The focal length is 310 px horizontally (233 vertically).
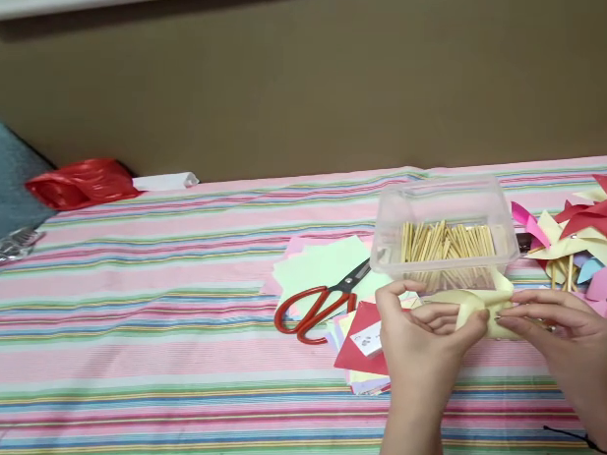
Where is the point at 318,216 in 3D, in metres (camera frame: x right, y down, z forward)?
(0.028, -0.028, 0.608)

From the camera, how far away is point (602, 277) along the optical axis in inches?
10.48

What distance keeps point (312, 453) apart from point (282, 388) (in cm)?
9.3

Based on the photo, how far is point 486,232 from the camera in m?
0.431

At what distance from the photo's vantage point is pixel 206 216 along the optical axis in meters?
0.718

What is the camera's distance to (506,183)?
514 mm

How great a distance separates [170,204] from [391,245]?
528mm

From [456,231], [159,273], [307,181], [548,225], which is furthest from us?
[307,181]

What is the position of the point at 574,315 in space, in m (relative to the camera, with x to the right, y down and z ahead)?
(0.185, 0.078, 0.167)

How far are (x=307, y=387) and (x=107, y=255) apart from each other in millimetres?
510

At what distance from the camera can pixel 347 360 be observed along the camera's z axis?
0.315 metres

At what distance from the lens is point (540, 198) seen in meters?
0.482

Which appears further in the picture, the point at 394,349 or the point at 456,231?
the point at 456,231

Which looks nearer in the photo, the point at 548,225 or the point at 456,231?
the point at 548,225

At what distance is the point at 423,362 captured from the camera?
186mm

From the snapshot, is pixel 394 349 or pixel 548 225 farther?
pixel 548 225

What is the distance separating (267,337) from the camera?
1.369 ft

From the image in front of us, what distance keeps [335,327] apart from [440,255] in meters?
0.192

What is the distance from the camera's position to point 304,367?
1.187 feet

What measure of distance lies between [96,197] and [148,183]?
0.110 m

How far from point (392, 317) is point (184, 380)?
32.1cm

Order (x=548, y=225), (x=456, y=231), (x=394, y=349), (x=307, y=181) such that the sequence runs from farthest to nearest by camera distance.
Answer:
(x=307, y=181)
(x=456, y=231)
(x=548, y=225)
(x=394, y=349)

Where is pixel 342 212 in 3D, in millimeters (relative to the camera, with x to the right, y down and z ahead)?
(69, -37, 595)
